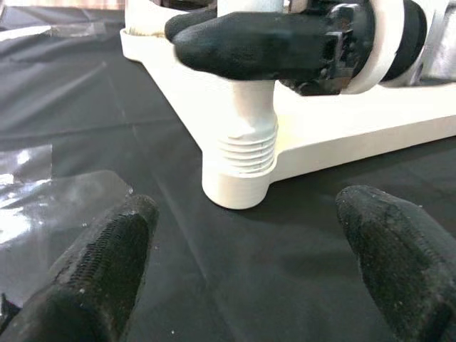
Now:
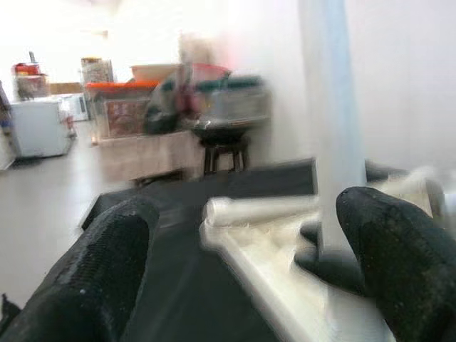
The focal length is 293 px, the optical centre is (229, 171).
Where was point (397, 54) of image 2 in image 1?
out of view
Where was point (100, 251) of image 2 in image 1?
on the gripper
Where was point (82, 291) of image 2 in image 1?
on the gripper
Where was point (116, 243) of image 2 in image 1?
on the gripper
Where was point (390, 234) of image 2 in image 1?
on the gripper
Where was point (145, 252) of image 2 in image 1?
on the gripper
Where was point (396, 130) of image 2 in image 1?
out of view
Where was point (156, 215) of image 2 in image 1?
on the gripper
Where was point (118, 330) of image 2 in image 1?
on the gripper
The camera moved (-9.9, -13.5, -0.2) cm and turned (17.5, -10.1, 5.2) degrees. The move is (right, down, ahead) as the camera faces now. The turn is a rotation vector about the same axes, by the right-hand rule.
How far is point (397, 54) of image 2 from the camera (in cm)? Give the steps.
Match in image 1: out of view, so can't triangulate
Depth by eye ≈ 82.0 cm
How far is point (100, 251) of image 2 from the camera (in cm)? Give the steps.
Match in image 1: it moves with the camera, so can't triangulate
Depth by eye ≈ 6.7 cm
